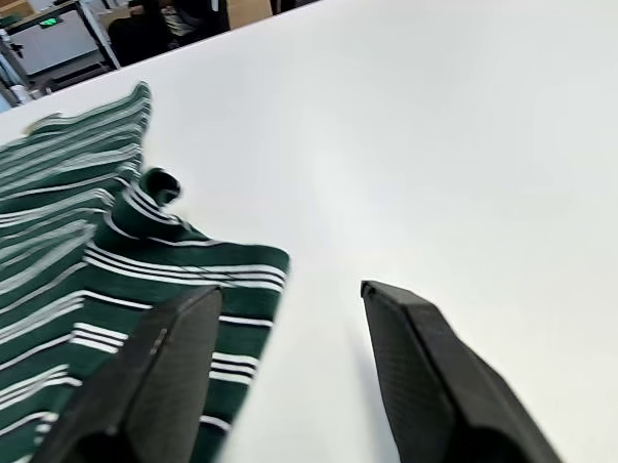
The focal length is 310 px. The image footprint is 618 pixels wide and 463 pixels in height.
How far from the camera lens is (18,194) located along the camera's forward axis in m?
0.273

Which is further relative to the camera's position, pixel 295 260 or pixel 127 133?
pixel 127 133

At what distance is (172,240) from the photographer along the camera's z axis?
0.171 metres

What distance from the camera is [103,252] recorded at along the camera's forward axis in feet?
0.560

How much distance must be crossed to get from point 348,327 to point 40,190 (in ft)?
0.982

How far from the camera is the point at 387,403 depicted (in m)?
0.076

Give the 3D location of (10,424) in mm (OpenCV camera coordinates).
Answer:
(-125, 81, 119)

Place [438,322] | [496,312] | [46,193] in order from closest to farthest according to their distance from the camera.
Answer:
[438,322]
[496,312]
[46,193]

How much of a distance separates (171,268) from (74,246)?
0.077 metres

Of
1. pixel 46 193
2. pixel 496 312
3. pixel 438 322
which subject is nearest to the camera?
pixel 438 322

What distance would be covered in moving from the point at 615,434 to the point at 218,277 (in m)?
0.154

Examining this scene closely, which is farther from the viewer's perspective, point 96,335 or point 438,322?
point 96,335

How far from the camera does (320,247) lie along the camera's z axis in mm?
158

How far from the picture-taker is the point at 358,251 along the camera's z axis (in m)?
0.152

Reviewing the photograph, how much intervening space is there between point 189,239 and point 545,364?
166 millimetres

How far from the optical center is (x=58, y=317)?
0.500 feet

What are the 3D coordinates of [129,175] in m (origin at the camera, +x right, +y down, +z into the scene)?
(-0.144, -0.045, 0.252)

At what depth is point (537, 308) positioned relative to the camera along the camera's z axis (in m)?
0.117

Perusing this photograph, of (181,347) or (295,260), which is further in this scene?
(295,260)

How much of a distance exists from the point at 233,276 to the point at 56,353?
89mm

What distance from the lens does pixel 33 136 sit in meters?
0.368

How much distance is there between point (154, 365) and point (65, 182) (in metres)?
0.287

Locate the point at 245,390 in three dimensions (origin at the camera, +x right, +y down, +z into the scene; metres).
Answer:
(-0.024, 0.060, 0.113)
